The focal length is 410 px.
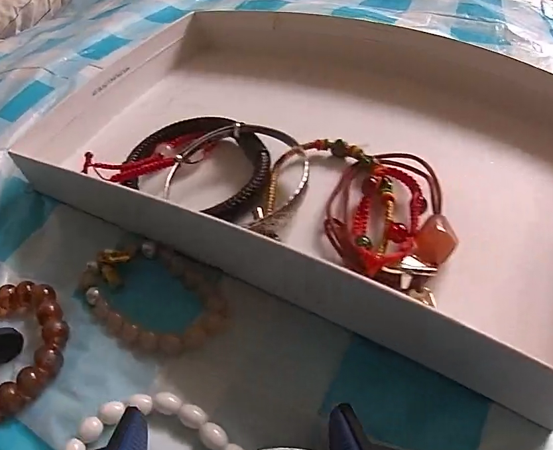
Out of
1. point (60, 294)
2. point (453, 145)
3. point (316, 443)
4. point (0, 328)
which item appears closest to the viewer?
point (316, 443)

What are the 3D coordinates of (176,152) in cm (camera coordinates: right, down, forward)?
(-5.2, -4.0, 21.3)

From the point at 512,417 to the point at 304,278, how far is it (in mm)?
85

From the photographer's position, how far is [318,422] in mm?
118

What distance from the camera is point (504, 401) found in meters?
0.109

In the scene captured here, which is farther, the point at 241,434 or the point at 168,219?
the point at 168,219

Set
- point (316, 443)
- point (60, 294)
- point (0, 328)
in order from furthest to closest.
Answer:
1. point (60, 294)
2. point (0, 328)
3. point (316, 443)

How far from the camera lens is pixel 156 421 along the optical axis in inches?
4.62

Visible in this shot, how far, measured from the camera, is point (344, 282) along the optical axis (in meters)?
0.117

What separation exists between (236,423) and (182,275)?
0.215 ft

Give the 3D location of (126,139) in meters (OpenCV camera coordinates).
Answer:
(-0.090, -0.056, 0.238)

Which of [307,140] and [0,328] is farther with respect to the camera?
[307,140]

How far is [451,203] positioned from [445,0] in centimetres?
39.9

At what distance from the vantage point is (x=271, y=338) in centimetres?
14.0

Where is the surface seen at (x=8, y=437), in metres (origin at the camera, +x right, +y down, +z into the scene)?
(-0.098, 0.072, 0.109)

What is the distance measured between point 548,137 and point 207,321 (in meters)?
0.212

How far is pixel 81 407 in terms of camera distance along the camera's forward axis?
0.120 meters

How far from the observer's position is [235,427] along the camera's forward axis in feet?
0.386

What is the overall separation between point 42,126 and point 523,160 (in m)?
0.269

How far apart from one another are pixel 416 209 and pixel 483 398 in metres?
0.076

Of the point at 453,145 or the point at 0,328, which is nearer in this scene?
the point at 0,328

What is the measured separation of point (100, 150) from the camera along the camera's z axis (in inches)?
9.30

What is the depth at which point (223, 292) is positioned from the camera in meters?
0.154
